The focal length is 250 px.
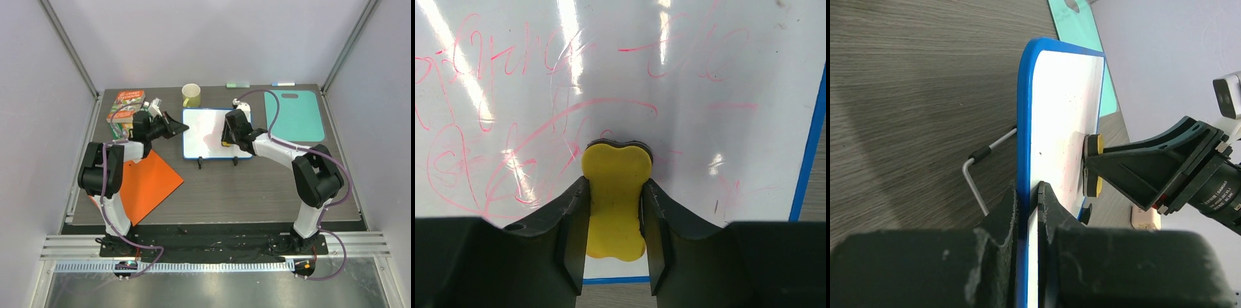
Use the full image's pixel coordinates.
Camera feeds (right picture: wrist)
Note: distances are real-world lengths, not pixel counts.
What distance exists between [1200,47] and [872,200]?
76.3 cm

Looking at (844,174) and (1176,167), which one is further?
(1176,167)

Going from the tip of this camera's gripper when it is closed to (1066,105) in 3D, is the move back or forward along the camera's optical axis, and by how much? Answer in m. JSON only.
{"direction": "forward", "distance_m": 0.024}

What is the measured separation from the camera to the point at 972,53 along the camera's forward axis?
0.940 feet

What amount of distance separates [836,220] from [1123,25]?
2.556ft

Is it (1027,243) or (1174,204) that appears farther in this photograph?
(1174,204)

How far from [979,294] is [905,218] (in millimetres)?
184

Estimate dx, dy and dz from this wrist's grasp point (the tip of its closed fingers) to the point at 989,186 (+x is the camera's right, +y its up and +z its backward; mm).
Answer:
(-46, -15, -120)

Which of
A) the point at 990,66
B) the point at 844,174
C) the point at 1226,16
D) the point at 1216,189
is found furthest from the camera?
the point at 1226,16

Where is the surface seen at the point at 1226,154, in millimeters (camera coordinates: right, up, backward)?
(171, 1, -223)

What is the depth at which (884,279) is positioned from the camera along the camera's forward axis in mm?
31

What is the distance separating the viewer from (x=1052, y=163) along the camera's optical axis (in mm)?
160

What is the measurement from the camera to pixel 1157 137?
289 millimetres

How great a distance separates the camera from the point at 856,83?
184 mm

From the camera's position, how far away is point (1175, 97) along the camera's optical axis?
690 millimetres

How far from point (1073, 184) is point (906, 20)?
0.218 metres

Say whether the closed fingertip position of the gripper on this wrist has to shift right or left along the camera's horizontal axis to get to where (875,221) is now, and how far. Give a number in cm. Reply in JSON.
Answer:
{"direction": "left", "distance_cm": 11.1}

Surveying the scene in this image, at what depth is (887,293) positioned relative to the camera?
3.0cm

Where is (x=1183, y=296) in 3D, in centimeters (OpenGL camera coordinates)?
(1.8, -1.7, -3.0)

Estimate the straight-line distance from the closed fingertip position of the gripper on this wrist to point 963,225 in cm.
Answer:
11.6

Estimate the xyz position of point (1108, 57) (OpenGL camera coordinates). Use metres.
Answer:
(0.216, 0.294, -0.751)

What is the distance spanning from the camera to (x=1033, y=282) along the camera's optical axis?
165mm

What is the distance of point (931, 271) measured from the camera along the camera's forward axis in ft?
0.102

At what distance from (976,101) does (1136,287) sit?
270 mm

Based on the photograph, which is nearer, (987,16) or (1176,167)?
(1176,167)

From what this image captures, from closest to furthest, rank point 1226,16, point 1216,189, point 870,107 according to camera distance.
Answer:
1. point 870,107
2. point 1216,189
3. point 1226,16

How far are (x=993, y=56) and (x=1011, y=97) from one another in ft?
0.184
